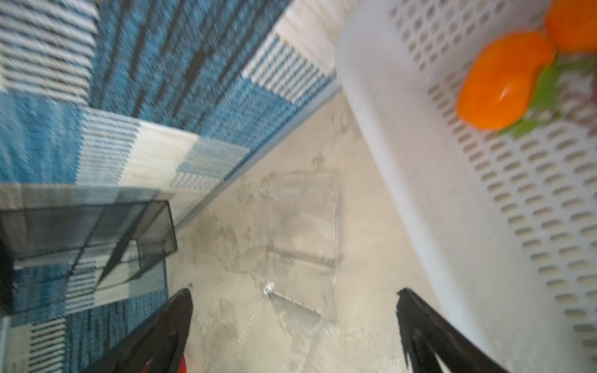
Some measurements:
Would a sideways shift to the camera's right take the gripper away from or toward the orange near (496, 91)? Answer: toward
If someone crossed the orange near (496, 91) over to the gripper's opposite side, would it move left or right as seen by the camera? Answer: left
